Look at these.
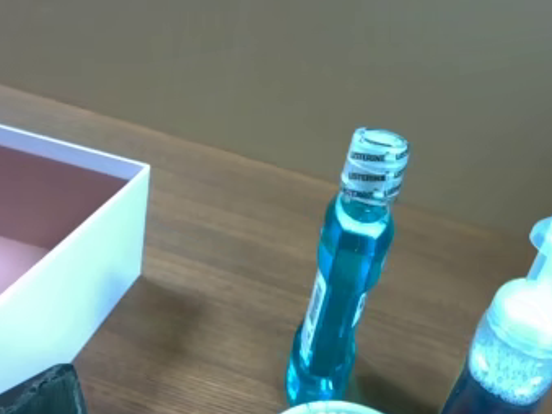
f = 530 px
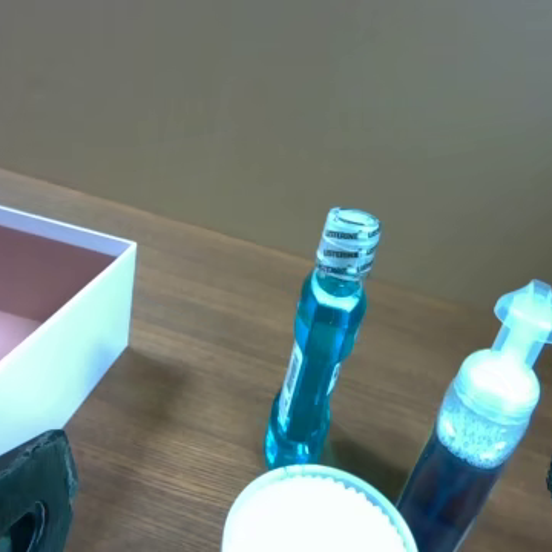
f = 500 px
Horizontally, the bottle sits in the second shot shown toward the right.
